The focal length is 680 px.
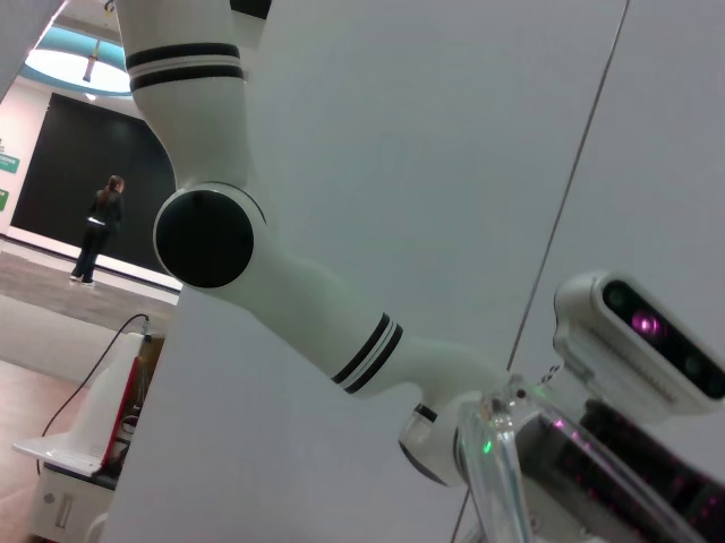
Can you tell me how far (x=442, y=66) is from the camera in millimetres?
783

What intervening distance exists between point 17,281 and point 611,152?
15.848 feet

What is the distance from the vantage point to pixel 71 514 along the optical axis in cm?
225.3

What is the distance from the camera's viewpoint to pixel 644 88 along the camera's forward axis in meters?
0.76

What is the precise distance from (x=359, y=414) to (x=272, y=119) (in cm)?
35.9

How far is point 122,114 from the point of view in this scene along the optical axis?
487.1 centimetres

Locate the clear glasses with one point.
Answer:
(499, 481)

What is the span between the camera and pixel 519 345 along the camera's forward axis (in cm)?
77.3

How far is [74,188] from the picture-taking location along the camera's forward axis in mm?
4901

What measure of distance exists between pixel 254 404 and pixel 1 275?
15.383ft

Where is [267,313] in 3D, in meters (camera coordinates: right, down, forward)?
(-0.065, 0.026, 0.436)

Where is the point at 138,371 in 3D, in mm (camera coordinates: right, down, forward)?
(-723, 307, 2156)

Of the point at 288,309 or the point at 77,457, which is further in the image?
the point at 77,457

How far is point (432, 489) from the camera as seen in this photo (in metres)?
0.79

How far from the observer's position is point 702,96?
2.482 feet

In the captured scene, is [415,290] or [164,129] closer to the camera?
[164,129]

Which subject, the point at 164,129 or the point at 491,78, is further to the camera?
the point at 491,78

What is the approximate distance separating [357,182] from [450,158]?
10.9cm
